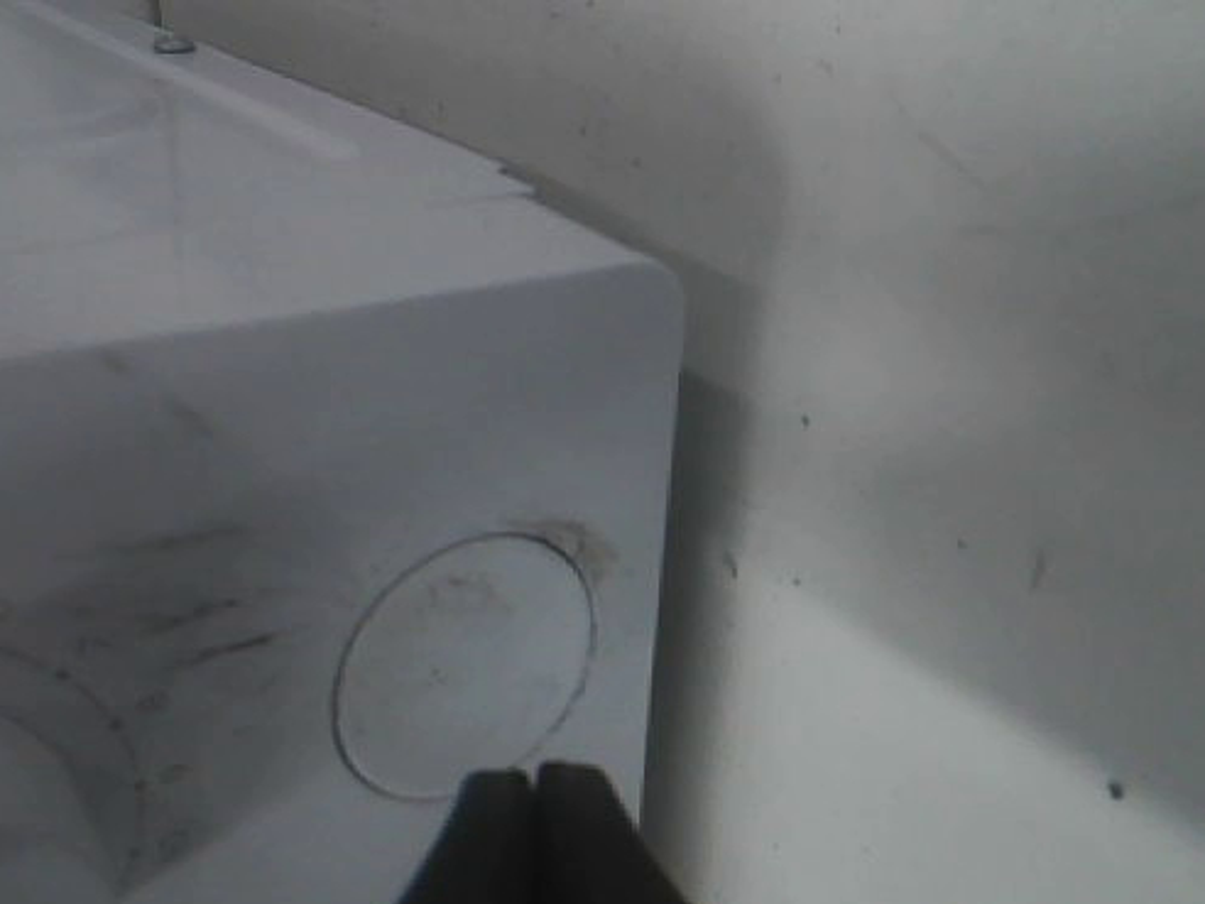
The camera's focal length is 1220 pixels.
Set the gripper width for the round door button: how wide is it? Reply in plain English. For the round door button, the width is 3.6 cm.
